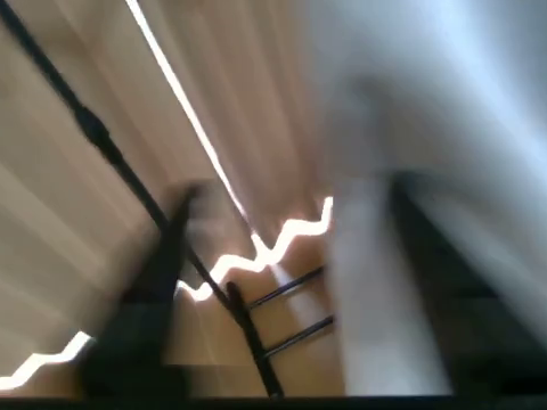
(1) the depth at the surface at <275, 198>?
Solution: 47.6 in
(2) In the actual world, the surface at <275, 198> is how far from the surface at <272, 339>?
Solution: 17.4 in
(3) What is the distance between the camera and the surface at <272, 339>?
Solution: 45.3 in
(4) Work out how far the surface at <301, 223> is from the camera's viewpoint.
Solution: 52.7 in
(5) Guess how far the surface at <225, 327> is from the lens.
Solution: 47.9 in
